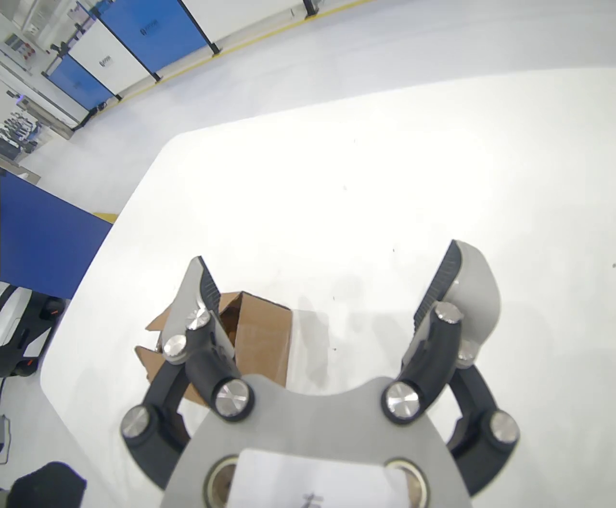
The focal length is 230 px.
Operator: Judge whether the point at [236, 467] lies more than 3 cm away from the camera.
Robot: yes
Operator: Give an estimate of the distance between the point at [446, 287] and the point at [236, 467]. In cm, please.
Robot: 8.3 cm
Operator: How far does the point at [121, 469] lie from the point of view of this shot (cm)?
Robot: 23.6 cm
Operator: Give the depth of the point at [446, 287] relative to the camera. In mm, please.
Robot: 86 mm
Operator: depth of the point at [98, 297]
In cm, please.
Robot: 39.5 cm
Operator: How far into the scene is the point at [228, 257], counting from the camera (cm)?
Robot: 31.6 cm
